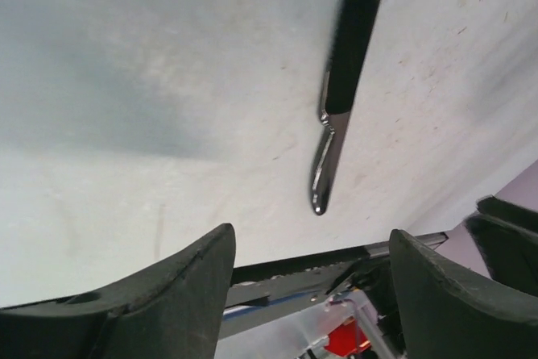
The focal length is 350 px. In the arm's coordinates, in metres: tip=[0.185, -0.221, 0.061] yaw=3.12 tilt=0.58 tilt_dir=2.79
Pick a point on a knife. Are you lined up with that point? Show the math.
Knife: pixel (354, 20)
Spot straight below the gripper: (254, 151)
Offset right in the image ≈ 0.054 m
Offset up in the image ≈ 0.051 m
Image right, in the arm's axes = (cos(yaw), sin(yaw)) = (cos(3.12), sin(3.12)) = (-1.000, 0.022)
Image up, in the arm's axes = (-sin(yaw), cos(yaw)) = (-0.022, -1.000)
Move = offset right · image right + offset up · image up = 0.054 · (-1.000, 0.022) + 0.051 · (-0.022, -1.000) = (-0.055, -0.050) m
Goal = tip + move = (0.185, -0.221) + (-0.055, -0.050) = (0.130, -0.271) m
Distance to move = √((-0.055)² + (-0.050)²) = 0.074 m
Lined up (within 0.02 m)? 0.074 ≥ 0.02, so no
